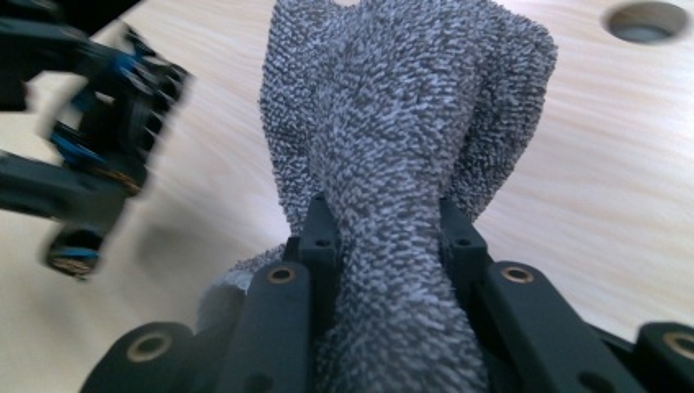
I want the one farther from the camera, the bunched grey towel located at [401, 123] or the spot at pixel [626, 220].
the spot at pixel [626, 220]

Based on this photo, what's the distance between the spot at pixel [616, 300] and the bunched grey towel located at [401, 123] (mm)?
151 mm

What's the depth to the spot at pixel [293, 56] (mm)?
117 mm

